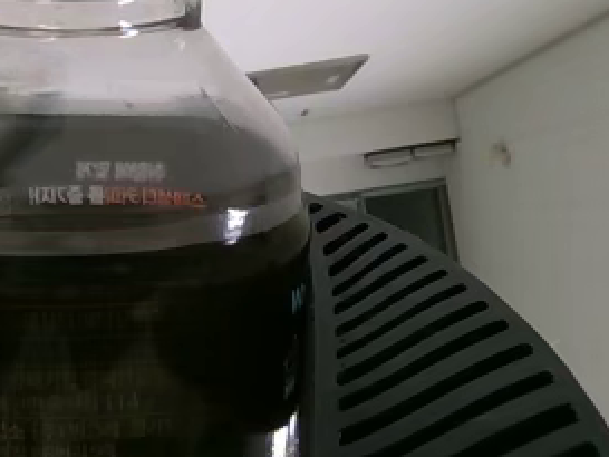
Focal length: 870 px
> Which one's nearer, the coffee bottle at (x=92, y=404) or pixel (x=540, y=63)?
The coffee bottle at (x=92, y=404) is nearer the lens.
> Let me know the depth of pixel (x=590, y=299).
The camera is 2411 mm from pixel (x=590, y=299).
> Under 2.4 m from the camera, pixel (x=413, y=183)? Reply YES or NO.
NO
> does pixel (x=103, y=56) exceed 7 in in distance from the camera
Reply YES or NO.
NO
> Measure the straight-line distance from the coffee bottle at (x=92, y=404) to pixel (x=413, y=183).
My estimate is 2994 mm.
